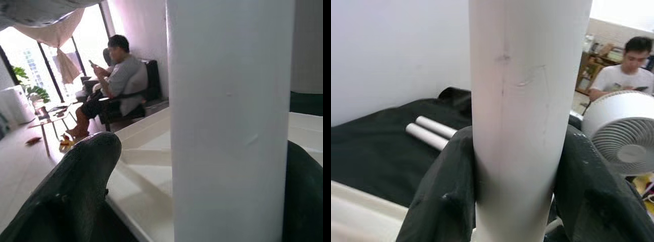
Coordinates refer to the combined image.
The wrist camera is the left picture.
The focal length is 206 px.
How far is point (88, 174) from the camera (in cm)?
6.7
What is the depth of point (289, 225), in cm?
6.1
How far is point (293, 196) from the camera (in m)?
0.062
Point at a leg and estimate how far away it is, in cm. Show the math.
Position in the image: (232, 126)
Opposite edges: (170, 121), (287, 121)
Size in the image = 287 - 170 = 117 px
Actual size ≈ 3.5 cm
Depth = focal length · actual size / size in the image = 206 · 3.5 / 117 = 6.2 cm
